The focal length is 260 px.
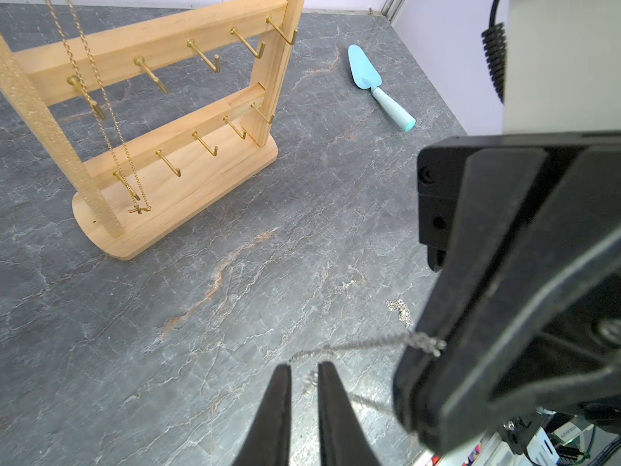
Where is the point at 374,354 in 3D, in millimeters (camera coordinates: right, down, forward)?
(80, 143, 336)

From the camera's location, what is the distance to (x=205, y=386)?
0.261 m

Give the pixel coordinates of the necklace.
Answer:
(363,344)

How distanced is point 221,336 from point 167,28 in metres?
0.259

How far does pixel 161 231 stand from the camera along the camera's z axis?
0.288 metres

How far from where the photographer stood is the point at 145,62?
17.0cm

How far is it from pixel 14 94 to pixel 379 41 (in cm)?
68.2

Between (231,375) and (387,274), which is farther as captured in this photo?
(387,274)

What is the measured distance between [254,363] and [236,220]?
16.0 cm

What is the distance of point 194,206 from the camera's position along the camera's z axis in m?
0.310

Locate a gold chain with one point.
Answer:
[106, 100]

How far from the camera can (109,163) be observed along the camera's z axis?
213 millimetres

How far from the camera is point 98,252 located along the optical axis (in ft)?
0.876

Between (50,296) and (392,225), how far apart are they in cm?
42.8

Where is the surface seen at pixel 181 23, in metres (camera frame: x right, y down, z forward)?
(-0.090, -0.136, 0.176)

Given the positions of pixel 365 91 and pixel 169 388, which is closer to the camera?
pixel 169 388

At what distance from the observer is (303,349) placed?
0.307 meters

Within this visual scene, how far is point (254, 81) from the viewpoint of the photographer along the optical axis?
0.306m

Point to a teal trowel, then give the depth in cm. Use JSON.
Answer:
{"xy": [370, 84], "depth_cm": 52.7}

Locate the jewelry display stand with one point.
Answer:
(174, 177)

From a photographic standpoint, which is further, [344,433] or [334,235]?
[334,235]
